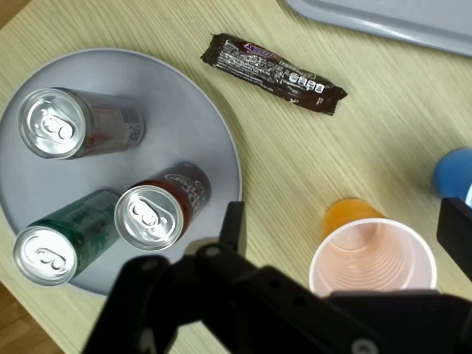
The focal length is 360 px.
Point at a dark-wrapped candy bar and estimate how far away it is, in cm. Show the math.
Pixel: (274, 73)
Endpoints: (209, 44), (338, 103)
Apparent size = sqrt((338 - 209)**2 + (103 - 44)**2) = 142 px
Physical size ~ 13.1 cm
Depth = focal length * physical size / apparent size = 360 * 13.1 / 142 = 33.2 cm
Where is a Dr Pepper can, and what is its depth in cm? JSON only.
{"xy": [191, 184], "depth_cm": 32.1}
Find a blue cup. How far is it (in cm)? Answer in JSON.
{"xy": [463, 167], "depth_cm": 29.4}
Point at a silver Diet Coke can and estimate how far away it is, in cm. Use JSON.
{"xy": [112, 123], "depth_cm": 30.5}
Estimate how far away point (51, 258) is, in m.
0.289
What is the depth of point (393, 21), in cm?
33.6
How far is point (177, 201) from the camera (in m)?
0.277
